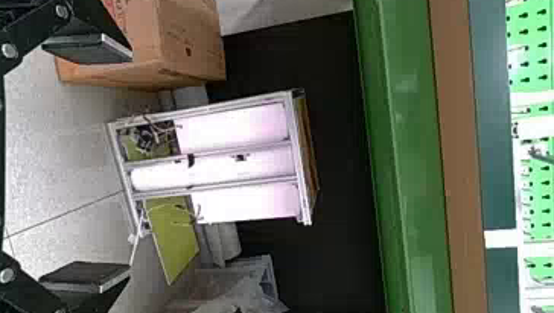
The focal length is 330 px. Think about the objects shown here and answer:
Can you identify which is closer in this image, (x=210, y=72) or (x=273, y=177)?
(x=273, y=177)

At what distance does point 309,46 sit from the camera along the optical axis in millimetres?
1237

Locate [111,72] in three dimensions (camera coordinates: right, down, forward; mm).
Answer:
(-390, -200, 778)

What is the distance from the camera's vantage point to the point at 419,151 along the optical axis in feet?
1.444

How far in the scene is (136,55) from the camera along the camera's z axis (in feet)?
2.439

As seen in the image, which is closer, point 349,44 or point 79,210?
point 79,210

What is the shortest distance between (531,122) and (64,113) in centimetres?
89.0

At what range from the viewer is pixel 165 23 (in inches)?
30.05

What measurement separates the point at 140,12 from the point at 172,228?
697 mm

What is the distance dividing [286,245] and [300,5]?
0.971 m

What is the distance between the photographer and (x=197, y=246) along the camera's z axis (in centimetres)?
128.9

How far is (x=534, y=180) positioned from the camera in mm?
1093

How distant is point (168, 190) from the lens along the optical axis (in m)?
0.955

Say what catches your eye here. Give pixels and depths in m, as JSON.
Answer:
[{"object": "gray floor", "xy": [57, 160], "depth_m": 0.739}, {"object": "brown cardboard box", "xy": [186, 31], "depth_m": 0.867}]

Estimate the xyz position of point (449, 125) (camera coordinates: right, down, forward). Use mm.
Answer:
(209, -38, 395)

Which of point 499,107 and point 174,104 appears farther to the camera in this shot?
point 174,104

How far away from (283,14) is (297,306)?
1.226m

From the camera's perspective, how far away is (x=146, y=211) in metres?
1.001
